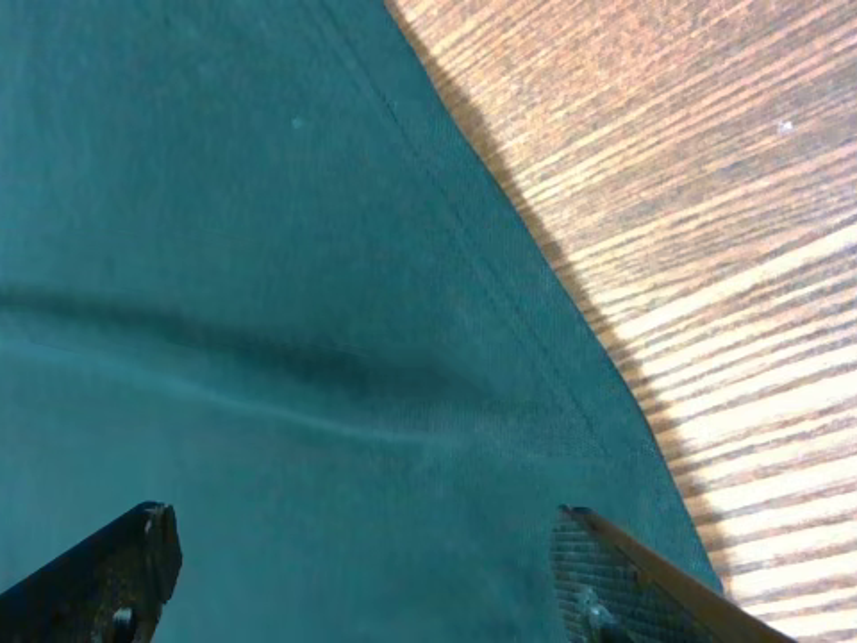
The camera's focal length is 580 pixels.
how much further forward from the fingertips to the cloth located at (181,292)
Around 5.4 in.
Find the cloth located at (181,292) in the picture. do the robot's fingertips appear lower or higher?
Lower.
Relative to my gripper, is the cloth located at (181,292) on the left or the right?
Left.
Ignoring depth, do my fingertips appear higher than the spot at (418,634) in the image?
Yes.
